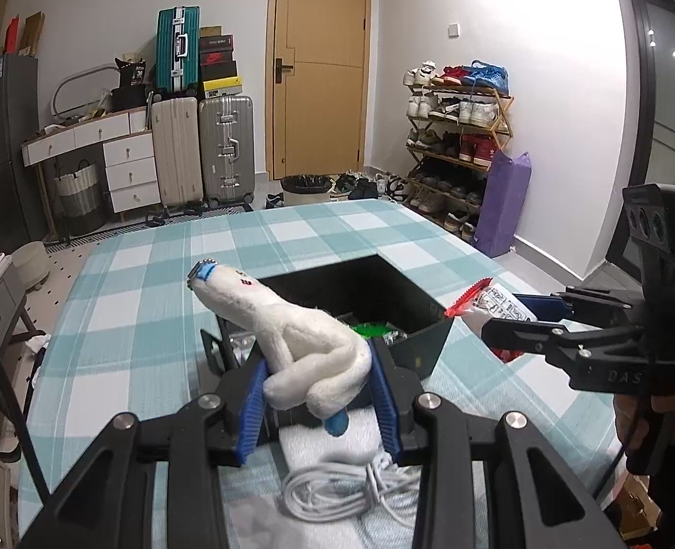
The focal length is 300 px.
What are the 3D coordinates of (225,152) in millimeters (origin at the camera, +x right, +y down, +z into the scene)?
(-697, -768, 1655)

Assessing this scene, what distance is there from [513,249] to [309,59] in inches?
81.99

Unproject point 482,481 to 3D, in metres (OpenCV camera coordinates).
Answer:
(0.092, 0.129, 0.135)

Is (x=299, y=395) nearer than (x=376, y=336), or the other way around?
(x=299, y=395)

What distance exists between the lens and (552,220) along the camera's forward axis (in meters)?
1.25

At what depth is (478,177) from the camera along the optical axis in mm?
1524

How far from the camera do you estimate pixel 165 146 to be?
4.830ft

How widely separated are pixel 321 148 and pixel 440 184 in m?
1.25

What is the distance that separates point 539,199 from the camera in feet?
4.22

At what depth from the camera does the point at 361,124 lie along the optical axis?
248.3cm

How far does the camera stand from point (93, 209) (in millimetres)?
1418

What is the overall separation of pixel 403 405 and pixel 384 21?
9.449 ft

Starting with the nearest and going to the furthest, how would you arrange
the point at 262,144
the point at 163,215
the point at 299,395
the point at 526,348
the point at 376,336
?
the point at 299,395, the point at 376,336, the point at 526,348, the point at 163,215, the point at 262,144

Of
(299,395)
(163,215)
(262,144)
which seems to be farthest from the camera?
(262,144)

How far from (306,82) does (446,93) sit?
1195 mm

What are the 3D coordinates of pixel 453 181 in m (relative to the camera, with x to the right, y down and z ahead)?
(0.692, -0.543, 1.604)

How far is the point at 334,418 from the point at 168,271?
381 mm

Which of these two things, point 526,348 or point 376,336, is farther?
point 526,348

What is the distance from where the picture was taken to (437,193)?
1.79 meters

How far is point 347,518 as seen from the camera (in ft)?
0.49

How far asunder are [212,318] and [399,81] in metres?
2.42

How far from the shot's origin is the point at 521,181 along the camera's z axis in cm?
126.3
